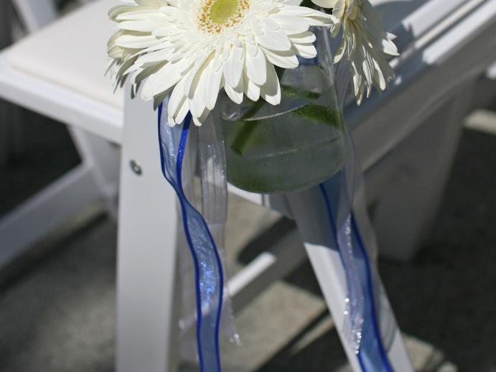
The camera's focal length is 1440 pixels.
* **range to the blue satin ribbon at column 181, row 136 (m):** 0.67
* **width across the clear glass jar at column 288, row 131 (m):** 0.06
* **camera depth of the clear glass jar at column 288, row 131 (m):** 0.67
